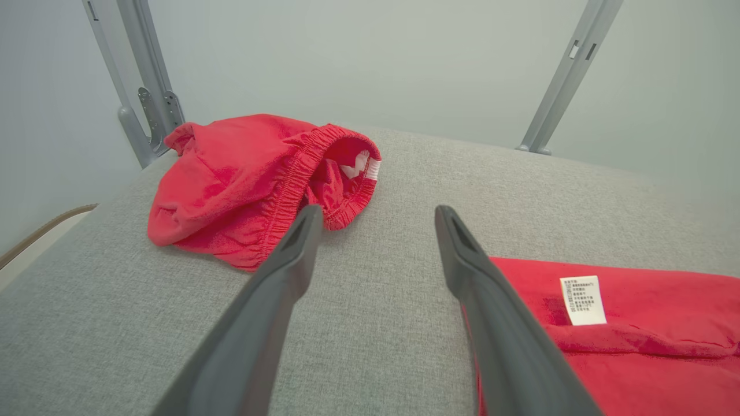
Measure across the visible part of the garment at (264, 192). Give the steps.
Physical size ≈ 17.9 cm
Edges: (166, 173), (360, 211)
Size in pixels = √((360 - 166)² + (211 - 173)²) = 198 px
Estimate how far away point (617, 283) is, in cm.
22.2
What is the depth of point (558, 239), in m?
0.276
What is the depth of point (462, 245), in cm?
8.2
